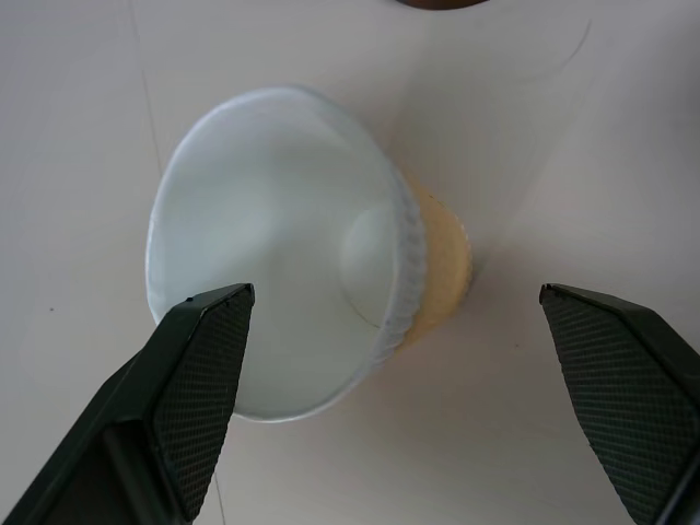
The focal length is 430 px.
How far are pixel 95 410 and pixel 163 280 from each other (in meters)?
0.056

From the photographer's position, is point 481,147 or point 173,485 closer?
point 173,485

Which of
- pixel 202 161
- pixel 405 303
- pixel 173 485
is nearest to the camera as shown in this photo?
pixel 173 485

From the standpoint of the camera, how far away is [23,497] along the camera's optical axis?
0.167 ft

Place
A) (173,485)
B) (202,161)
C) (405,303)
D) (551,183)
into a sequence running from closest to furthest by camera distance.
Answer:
1. (173,485)
2. (405,303)
3. (202,161)
4. (551,183)

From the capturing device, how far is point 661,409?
64 millimetres

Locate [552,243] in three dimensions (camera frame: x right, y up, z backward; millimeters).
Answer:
(66, 7, -142)

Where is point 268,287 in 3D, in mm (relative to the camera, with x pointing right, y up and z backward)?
(-26, -7, -138)

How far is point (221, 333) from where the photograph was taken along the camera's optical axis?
0.269 feet

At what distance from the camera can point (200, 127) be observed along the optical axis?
0.333 ft

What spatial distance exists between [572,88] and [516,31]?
0.029 metres

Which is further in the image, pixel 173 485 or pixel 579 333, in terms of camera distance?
pixel 579 333

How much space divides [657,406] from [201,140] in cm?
10.6

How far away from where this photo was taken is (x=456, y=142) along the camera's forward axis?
15.9 cm

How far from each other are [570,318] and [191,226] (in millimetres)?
96

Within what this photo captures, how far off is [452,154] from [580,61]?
49 mm

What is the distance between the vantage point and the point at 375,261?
0.162 m

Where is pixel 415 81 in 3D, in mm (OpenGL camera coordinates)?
(25, 71, -167)

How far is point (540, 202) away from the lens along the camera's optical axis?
144 millimetres

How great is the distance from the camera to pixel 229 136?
0.106m

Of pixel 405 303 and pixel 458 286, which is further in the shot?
pixel 458 286

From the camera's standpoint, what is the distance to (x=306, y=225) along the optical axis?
5.93 inches

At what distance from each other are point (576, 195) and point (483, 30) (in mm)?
69
